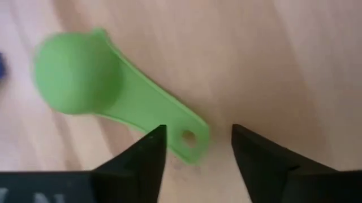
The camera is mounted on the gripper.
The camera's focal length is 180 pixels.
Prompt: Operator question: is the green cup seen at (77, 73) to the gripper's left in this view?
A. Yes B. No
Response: A.

